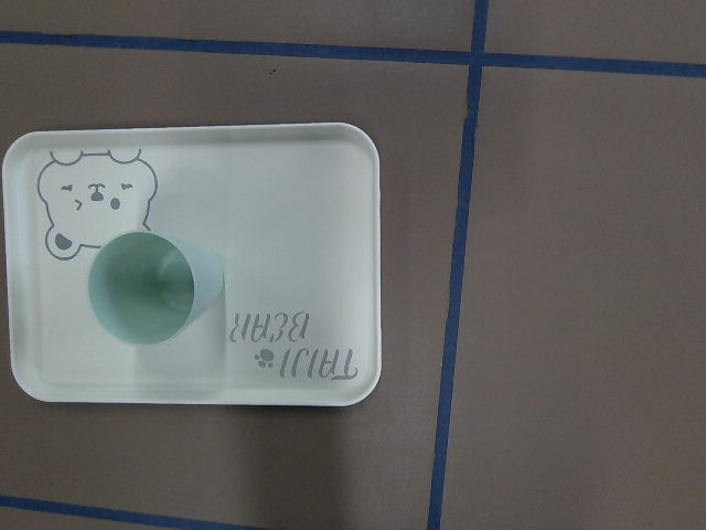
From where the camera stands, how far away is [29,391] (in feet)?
1.389

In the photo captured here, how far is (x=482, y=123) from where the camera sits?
0.395 metres

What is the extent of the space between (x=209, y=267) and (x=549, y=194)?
0.896 ft

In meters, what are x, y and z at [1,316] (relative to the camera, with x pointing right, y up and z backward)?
(-0.300, -0.045, -0.432)

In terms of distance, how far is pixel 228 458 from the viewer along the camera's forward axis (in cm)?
42.3

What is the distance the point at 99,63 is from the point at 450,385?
1.264ft

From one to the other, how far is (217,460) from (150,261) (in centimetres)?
17.4

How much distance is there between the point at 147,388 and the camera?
423 mm

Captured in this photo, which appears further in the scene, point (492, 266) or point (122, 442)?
point (122, 442)

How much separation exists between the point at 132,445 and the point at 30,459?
9.4cm

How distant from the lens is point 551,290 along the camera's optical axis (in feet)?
1.304

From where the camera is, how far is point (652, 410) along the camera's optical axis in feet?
1.299

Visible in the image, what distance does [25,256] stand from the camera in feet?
1.393

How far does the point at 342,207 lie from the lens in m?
0.404

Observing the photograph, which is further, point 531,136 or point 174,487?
point 174,487

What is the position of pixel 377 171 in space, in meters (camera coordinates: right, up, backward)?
(0.018, 0.071, -0.396)

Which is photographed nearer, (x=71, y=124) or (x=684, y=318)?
(x=684, y=318)

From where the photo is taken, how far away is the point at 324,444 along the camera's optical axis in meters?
0.417

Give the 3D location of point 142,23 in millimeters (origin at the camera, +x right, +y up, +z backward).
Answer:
(-170, 193, -410)

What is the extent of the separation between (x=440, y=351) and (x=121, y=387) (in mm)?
265

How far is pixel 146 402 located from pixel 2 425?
0.136 metres
